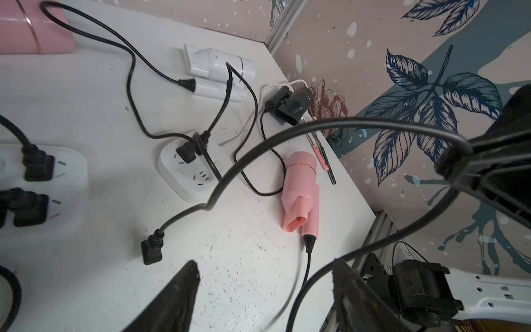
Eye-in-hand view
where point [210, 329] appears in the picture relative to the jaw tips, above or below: Below.
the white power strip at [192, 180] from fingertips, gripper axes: 0.107 m left, 0.061 m down, 0.175 m forward.
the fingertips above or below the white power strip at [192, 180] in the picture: Below.
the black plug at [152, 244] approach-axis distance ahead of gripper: 0.086 m.
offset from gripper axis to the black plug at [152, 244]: 0.126 m left, 0.085 m down.
